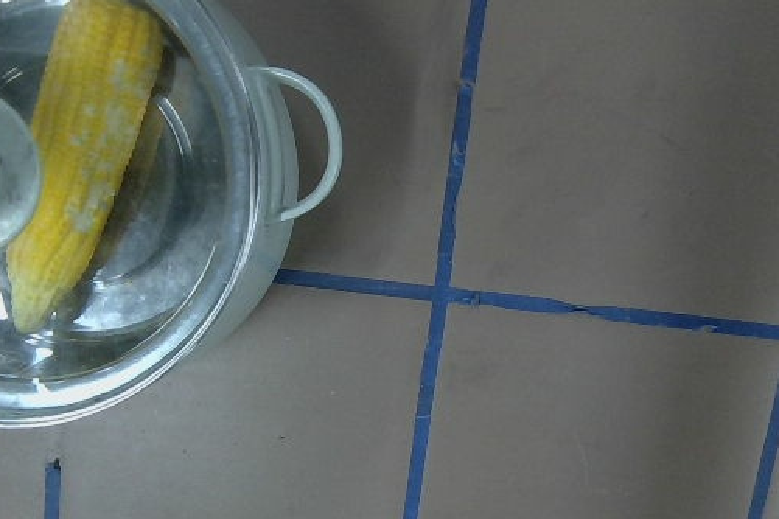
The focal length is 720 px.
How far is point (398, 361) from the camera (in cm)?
48.3
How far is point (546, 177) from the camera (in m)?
0.462
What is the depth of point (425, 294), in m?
0.475
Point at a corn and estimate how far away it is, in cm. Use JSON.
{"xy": [106, 52], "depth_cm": 35.9}
